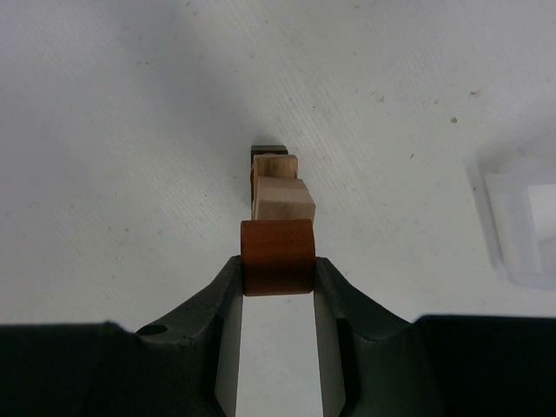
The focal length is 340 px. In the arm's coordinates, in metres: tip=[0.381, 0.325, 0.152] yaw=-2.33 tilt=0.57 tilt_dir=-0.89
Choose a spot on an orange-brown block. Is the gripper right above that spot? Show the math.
Orange-brown block: pixel (279, 258)
Where the gripper would land: (281, 254)
Offset right in the image ≈ -0.002 m
Offset up in the image ≈ 0.004 m
Image right, in the arm's axes = (cos(yaw), sin(yaw)) = (cos(-2.33), sin(-2.33)) = (-0.688, -0.725)
Image up, in the arm's axes = (-sin(yaw), cos(yaw)) = (0.725, -0.688)
Move = offset right × image right + offset up × image up = -0.002 × (-0.688, -0.725) + 0.004 × (0.725, -0.688) = (0.004, -0.001) m
New position = tip + move = (0.381, 0.325) + (0.004, -0.001) = (0.385, 0.324) m
Length of the move = √(0.004² + (-0.001)²) = 0.004 m
Lined up (within 0.02 m)? 0.004 < 0.02, so yes
